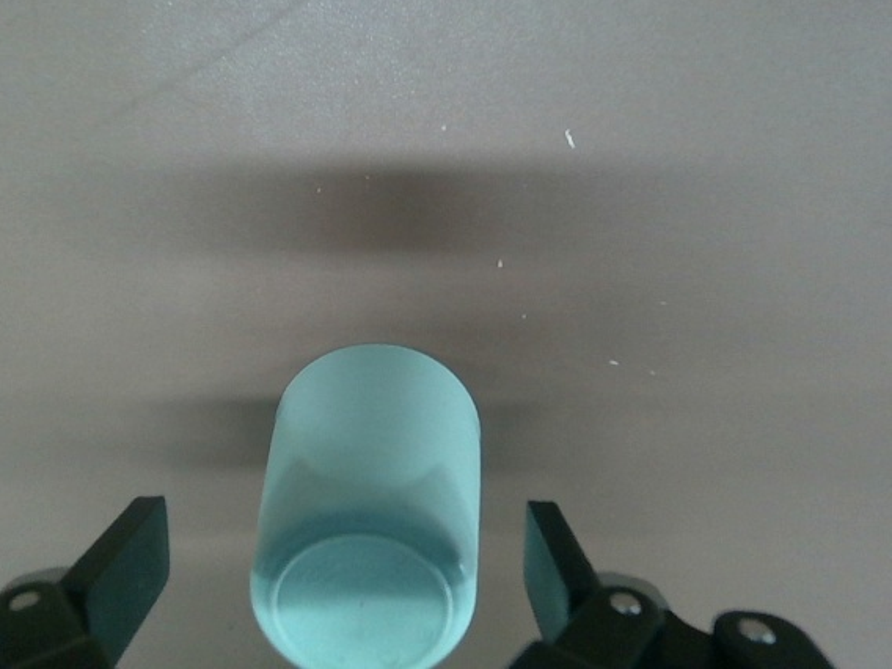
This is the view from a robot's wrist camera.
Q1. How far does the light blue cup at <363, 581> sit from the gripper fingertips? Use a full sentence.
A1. Right now, the light blue cup at <363, 581> is 2.4 centimetres from the gripper tips.

